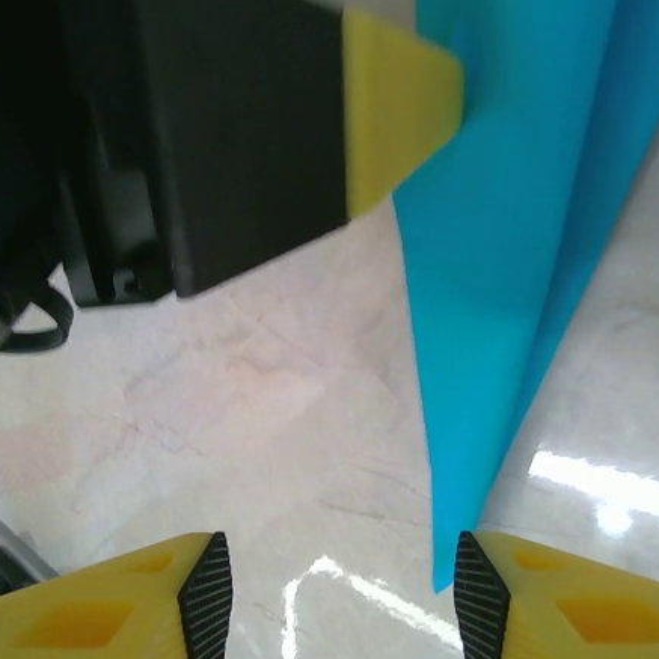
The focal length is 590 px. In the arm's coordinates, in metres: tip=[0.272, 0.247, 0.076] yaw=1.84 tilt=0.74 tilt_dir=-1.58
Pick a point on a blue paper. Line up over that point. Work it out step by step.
Blue paper: pixel (481, 211)
Going straight down, the gripper lands at: (523, 427)
Error right in the picture ≈ -0.011 m
Error up in the picture ≈ 0.050 m
Picture right, in the arm's axes = (cos(yaw), sin(yaw)) = (cos(1.84), sin(1.84)) = (-0.266, 0.964)
Picture up, in the arm's axes = (-sin(yaw), cos(yaw)) = (-0.964, -0.266)
Move = error right × picture right + error up × picture up = -0.011 × (-0.266, 0.964) + 0.050 × (-0.964, -0.266) = (-0.045, -0.024) m
New position = tip + move = (0.272, 0.247) + (-0.045, -0.024) = (0.227, 0.223) m
Length of the move = √((-0.045)² + (-0.024)²) = 0.051 m
Lined up already (within 0.02 m)? 0.051 ≥ 0.02, so no
